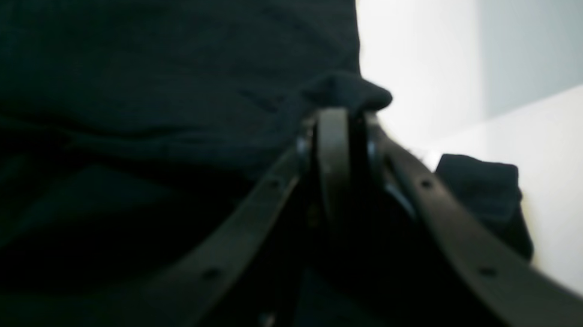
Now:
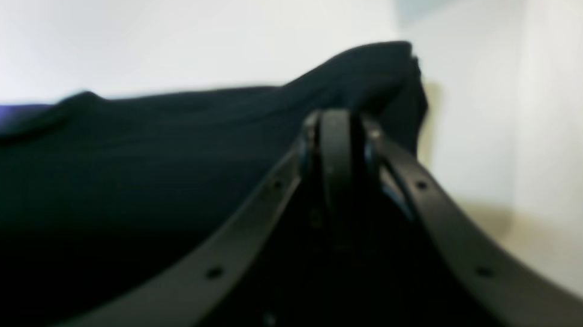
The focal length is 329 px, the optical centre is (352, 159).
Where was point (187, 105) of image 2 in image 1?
[174, 186]
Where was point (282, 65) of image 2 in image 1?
hidden
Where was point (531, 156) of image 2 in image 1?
out of view
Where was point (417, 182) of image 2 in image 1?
on the gripper
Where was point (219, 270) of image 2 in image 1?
on the gripper
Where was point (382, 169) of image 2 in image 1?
on the gripper
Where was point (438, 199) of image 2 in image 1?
on the gripper
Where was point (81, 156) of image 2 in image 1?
out of view
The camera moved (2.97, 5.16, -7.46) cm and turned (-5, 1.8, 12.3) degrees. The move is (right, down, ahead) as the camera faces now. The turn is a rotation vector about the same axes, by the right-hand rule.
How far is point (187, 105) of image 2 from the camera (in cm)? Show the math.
Same point in image 1: (174, 186)
Lens distortion: small
Corrected for the turn = (174, 186) rotated by (5, -1.8, -12.3) degrees = (169, 196)
Parallax in y = 196 - 105 = 91 px
Pixels from centre = 196 - 159 = 37 px
Depth = (focal length * move down - pixels from centre * move ahead) / parallax = (329 * 5.16 - 37 * (-7.46)) / 91 = (1697.64 - (-276.02)) / 91 = 1973.66 / 91 = 21.7 cm
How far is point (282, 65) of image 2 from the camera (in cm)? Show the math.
Same point in image 1: hidden, so can't triangulate
Depth by eye ≈ 25.0 cm
